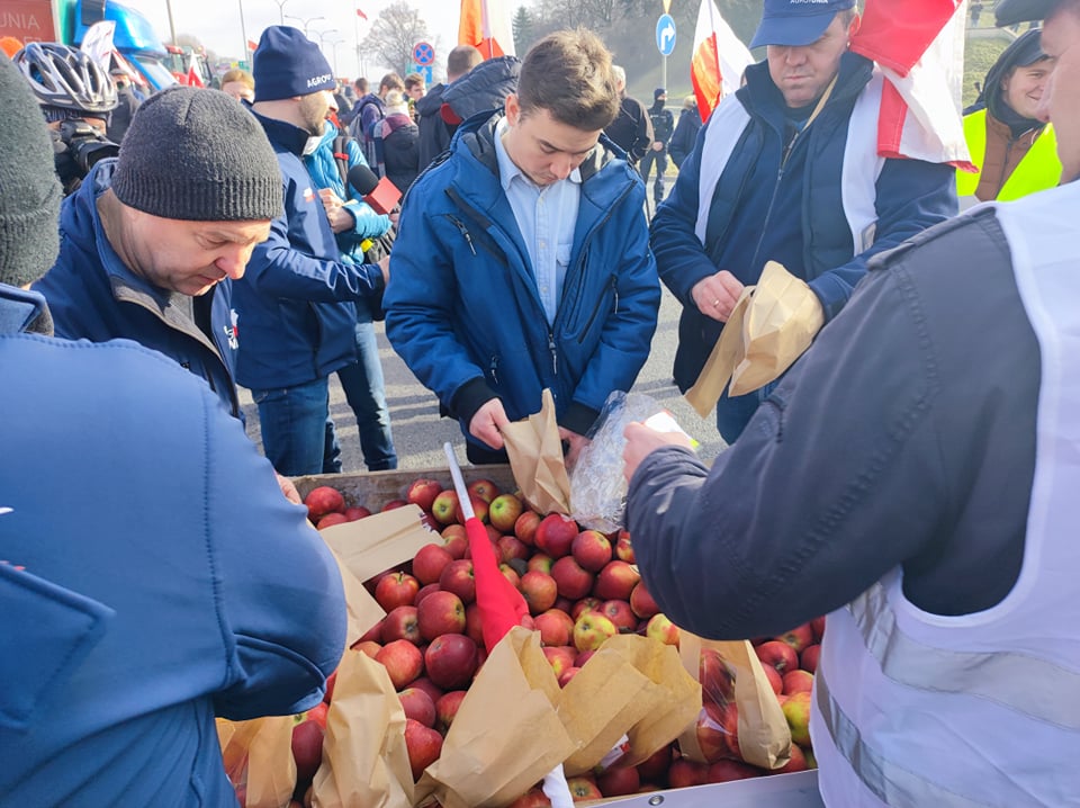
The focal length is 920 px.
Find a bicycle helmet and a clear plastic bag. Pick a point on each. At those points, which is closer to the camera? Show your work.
Bicycle helmet: at (66, 78), depth ≈ 240.2 cm
Clear plastic bag: at (606, 464), depth ≈ 163.3 cm
Comparison: 163.3 < 240.2
Closer: clear plastic bag
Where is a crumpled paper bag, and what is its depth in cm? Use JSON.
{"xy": [759, 338], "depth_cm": 148.9}
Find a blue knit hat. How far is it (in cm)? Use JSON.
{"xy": [289, 65], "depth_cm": 203.1}
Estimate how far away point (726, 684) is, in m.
1.263
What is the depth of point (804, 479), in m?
0.871
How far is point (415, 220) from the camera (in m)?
1.678
